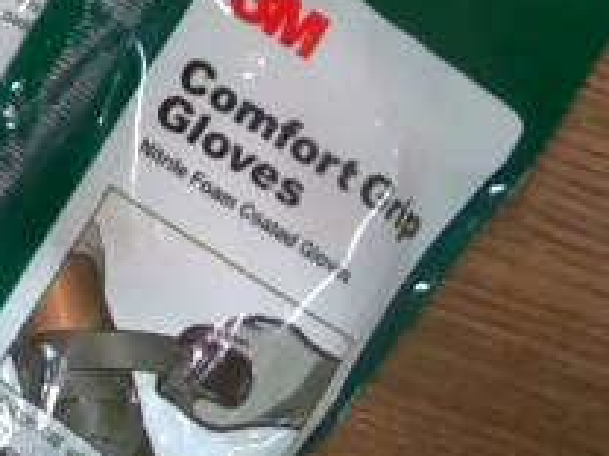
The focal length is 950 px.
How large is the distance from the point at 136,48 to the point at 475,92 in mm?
57

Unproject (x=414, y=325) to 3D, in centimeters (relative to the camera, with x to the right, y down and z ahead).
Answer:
(1.9, 1.8, 18.3)

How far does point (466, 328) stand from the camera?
185 millimetres

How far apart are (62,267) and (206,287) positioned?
24 mm

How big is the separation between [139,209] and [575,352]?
0.088 meters

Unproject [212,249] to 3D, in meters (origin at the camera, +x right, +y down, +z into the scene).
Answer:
(-0.016, 0.004, 0.156)

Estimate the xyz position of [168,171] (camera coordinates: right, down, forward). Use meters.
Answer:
(-0.022, -0.009, 0.154)

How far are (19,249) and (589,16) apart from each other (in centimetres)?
10.6

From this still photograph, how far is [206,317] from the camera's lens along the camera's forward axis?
0.157 metres

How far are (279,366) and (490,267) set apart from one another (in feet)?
0.154

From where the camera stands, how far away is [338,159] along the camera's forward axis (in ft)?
0.526

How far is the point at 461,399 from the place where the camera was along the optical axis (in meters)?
0.187

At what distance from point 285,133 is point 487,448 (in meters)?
0.075

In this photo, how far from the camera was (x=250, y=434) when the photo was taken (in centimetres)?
16.2

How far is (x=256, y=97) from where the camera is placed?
6.12 inches

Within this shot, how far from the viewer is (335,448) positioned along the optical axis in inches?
7.24

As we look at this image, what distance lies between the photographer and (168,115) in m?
0.153

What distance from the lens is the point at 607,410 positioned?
19.3 cm
